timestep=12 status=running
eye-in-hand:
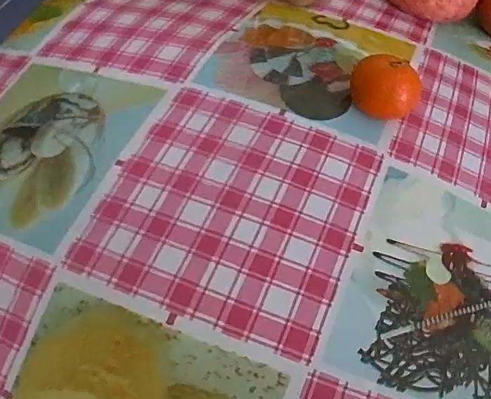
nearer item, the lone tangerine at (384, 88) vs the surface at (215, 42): lone tangerine at (384, 88)
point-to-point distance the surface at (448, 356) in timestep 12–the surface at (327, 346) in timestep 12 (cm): 5.7
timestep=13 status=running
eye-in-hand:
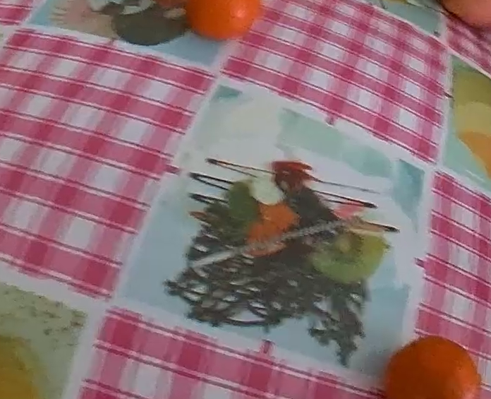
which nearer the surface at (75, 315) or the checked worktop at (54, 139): surface at (75, 315)
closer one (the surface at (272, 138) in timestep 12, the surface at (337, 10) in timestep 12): surface at (272, 138) in timestep 12
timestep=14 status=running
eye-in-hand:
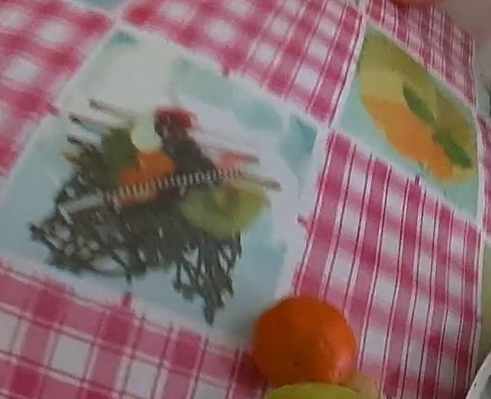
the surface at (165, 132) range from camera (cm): 17.9
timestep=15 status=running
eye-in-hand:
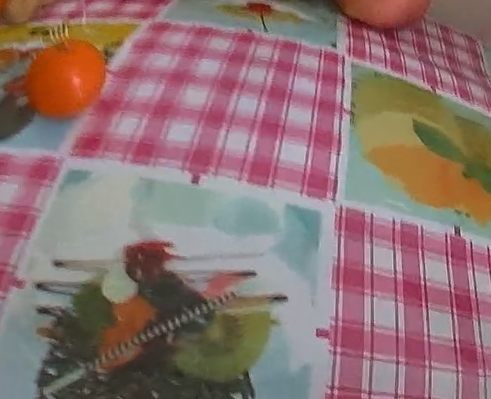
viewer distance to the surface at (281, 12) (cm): 28.9
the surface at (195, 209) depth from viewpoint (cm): 17.3
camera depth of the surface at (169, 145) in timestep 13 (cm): 18.7
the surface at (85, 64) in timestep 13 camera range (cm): 20.2
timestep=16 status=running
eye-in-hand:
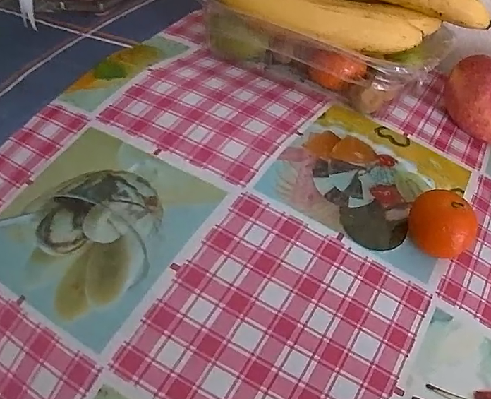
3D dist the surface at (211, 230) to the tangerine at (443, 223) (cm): 12.2
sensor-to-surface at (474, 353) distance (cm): 19.3
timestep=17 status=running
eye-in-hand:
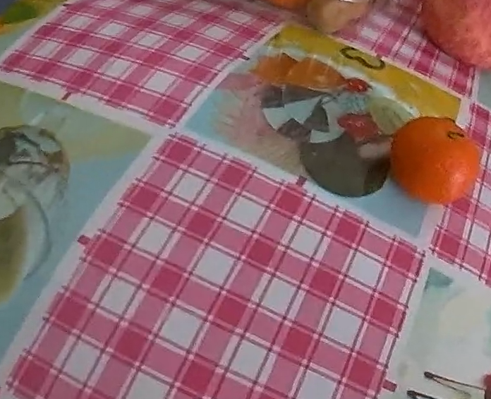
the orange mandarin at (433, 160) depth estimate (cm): 16.3
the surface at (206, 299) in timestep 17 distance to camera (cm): 14.8
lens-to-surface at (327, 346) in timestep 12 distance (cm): 16.9
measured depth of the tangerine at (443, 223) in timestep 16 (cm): 21.1
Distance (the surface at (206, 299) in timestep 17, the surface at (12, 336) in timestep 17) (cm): 7.2
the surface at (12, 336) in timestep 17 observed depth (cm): 13.3
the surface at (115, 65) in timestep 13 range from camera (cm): 20.5
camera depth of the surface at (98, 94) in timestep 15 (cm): 19.6
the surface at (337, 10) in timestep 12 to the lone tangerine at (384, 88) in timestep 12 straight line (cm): 12.5
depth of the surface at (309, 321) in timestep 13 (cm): 16.0
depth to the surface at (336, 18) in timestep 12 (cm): 30.1
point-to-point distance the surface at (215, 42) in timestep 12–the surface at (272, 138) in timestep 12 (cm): 9.0
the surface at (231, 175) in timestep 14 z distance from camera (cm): 18.4
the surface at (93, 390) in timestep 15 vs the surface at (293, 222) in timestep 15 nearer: surface at (93, 390) in timestep 15
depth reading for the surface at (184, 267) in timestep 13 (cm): 16.2
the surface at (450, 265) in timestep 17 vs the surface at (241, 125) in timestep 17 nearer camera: surface at (450, 265) in timestep 17
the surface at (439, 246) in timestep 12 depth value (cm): 19.8
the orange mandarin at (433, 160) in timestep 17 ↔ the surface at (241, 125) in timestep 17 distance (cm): 8.3
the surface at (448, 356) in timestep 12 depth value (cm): 16.7
